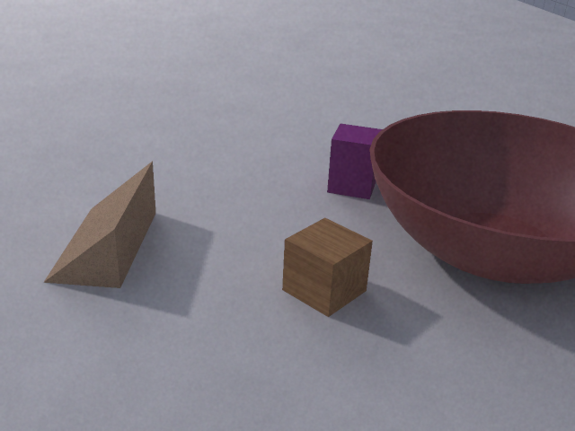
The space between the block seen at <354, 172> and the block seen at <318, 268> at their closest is 105 millimeters.
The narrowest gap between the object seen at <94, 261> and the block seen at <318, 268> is 101 millimeters.
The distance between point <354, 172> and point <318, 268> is 152 millimeters.
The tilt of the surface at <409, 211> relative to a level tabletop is 71°.
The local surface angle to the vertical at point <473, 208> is 77°.
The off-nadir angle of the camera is 60°.
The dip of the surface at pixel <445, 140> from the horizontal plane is 64°.
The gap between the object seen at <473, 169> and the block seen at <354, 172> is 13 millimeters.
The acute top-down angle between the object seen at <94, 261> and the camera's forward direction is 2°.
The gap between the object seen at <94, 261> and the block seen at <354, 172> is 138 millimeters.
